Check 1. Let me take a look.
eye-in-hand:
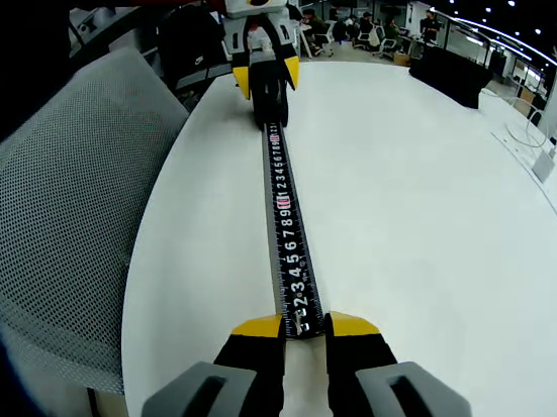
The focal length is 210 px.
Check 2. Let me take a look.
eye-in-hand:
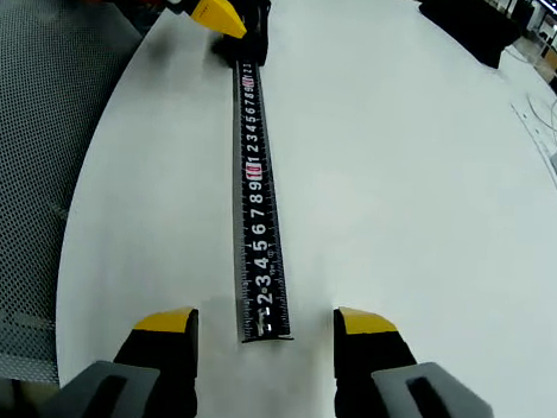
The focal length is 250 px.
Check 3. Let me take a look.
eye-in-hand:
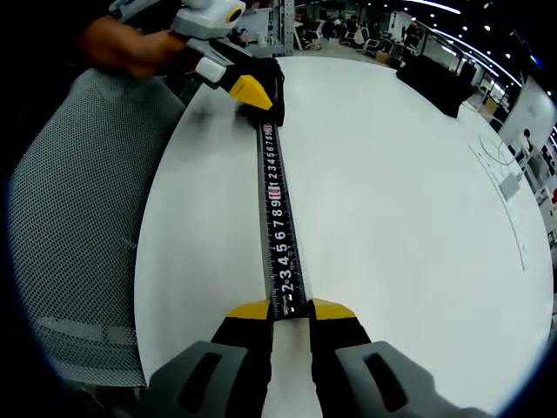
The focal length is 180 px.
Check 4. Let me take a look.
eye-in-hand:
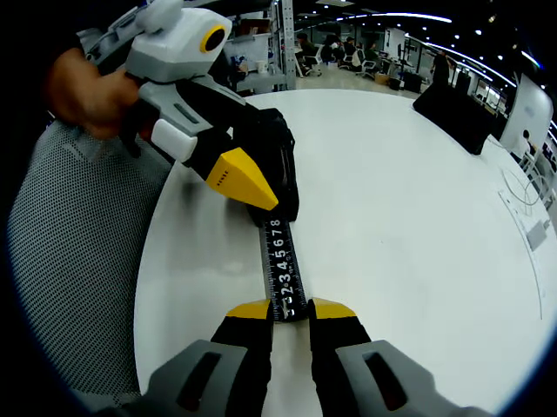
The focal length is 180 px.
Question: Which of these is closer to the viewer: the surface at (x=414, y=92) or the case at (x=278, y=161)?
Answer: The case at (x=278, y=161).

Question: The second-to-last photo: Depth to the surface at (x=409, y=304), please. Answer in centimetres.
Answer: 11.8 centimeters.

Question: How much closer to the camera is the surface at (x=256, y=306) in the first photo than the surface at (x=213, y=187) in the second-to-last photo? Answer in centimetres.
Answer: 4.5 centimeters.

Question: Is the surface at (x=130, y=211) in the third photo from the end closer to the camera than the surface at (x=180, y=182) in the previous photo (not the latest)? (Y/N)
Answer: Y.

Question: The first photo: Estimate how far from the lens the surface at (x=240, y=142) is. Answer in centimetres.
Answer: 26.0 centimeters.

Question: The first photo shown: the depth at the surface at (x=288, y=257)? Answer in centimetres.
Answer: 14.2 centimeters.

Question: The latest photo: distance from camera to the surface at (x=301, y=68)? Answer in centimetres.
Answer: 319.3 centimeters.

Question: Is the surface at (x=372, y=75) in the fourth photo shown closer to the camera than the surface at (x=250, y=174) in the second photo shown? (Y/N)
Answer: N.

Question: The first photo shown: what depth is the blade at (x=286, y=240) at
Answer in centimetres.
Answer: 15.1 centimeters.

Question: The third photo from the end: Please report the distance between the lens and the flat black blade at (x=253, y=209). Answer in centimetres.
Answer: 14.8 centimeters.

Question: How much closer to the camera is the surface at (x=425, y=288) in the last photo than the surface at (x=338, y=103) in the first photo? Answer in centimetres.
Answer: 19.5 centimeters.

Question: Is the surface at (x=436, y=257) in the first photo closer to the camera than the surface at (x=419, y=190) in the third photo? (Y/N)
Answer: Y.

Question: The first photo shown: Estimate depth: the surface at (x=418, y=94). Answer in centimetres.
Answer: 34.9 centimeters.

